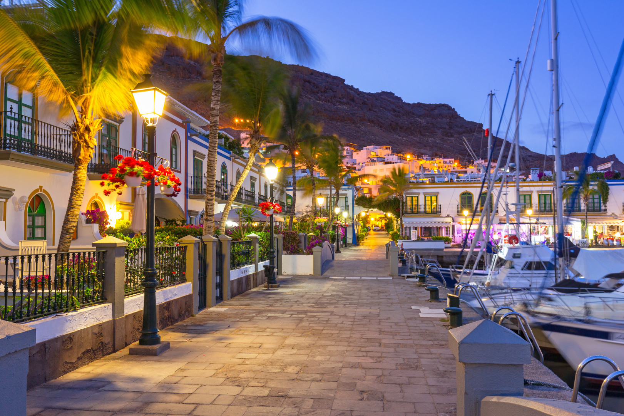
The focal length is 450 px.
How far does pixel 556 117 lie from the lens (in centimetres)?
1479

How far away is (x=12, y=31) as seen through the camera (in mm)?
9414

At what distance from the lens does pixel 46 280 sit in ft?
19.6

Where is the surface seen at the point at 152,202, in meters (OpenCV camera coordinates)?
(-2.48, -0.09, 6.99)

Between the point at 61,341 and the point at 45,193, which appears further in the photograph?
the point at 45,193

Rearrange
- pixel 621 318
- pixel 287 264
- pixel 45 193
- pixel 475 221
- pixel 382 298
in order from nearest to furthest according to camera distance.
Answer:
pixel 621 318 → pixel 382 298 → pixel 45 193 → pixel 287 264 → pixel 475 221

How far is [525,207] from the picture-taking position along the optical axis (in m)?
46.6

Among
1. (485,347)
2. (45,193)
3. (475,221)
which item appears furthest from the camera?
(475,221)

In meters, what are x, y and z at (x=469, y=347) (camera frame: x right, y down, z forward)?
(1.16, 1.02, 3.30)

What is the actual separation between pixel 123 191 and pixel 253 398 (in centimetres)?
1649

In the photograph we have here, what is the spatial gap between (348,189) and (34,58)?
4544 centimetres

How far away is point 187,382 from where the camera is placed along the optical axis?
531cm

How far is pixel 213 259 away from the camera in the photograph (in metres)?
11.1

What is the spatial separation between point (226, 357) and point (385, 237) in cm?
6510

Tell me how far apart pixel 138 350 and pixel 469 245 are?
121 feet

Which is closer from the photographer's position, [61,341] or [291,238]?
[61,341]

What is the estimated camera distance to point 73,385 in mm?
5227

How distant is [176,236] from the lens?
1620 centimetres

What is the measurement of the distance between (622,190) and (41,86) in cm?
5179

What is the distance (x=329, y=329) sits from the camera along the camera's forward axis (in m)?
8.49

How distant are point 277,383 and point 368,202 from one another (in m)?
66.4

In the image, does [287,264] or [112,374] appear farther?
[287,264]

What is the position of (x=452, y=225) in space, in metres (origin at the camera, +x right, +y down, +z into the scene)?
(14.94, 1.82, 47.94)
